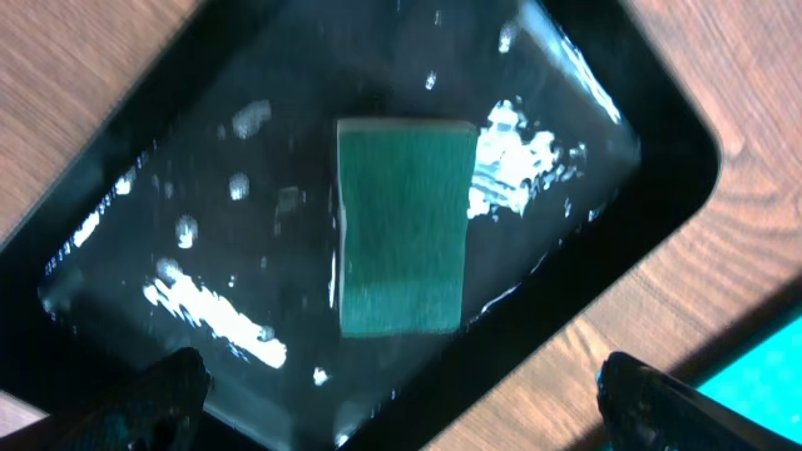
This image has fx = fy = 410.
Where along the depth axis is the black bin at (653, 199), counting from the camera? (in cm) 18.7 cm
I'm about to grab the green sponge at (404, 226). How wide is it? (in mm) 53 mm
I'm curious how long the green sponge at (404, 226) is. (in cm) 9.3 cm
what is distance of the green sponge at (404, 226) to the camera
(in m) 0.167 m
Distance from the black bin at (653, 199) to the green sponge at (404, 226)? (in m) 0.118 m
